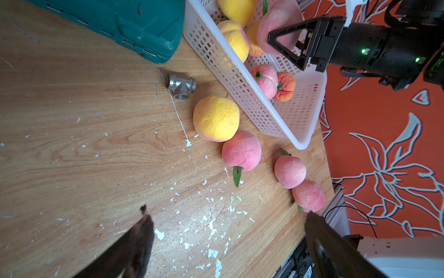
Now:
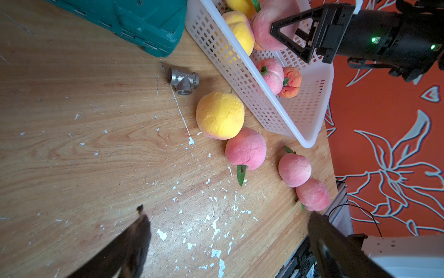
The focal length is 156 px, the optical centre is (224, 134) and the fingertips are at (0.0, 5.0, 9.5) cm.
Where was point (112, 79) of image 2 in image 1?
[112, 85]
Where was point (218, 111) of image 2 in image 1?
[214, 114]
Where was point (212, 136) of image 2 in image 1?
[208, 138]
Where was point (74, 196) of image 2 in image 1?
[75, 196]
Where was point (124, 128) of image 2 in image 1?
[124, 131]
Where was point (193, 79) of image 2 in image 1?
[190, 84]
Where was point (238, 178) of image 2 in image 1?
[234, 179]
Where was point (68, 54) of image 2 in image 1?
[71, 61]
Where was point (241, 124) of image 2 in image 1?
[236, 127]
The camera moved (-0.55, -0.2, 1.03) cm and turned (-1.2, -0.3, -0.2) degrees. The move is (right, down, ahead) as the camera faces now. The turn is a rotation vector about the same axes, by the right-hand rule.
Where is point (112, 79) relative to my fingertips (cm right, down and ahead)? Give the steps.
In image 1: (112, 85)
Lens distortion: small
Without the rotation = (112, 85) rotated by (1.2, 0.3, 0.2) degrees = (113, 81)
Parallax in y = 81 - 79 = 2 px, too small to triangulate
Depth: about 21.1 cm
Right of the camera: about -15.2 cm
Down from the camera: about -7.0 cm
From the fingertips = (right, down, depth) - fingertips = (-15.2, -7.0, 21.1) - (0.0, 5.0, 9.5) = (-15.2, -12.0, 11.6) cm
Would closing now pinch that exact spot? no
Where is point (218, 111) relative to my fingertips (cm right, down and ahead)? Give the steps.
In image 1: (214, 114)
Lens distortion: small
Without the rotation = (214, 114) rotated by (1.2, 0.3, 0.2) degrees = (215, 111)
Parallax in x = 215 - 218 = -3 px, too small to triangulate
Depth: about 22.6 cm
Right of the camera = (x - centre x) * depth / focal length = (218 - 224) * 22.6 / 156 = -0.9 cm
Down from the camera = (y - centre y) * depth / focal length = (111 - 134) * 22.6 / 156 = -3.3 cm
From the fingertips = (right, down, depth) - fingertips = (-0.9, -3.3, 22.6) - (0.0, 5.0, 9.5) = (-0.9, -8.3, 13.1) cm
Would closing now pinch that exact spot? no
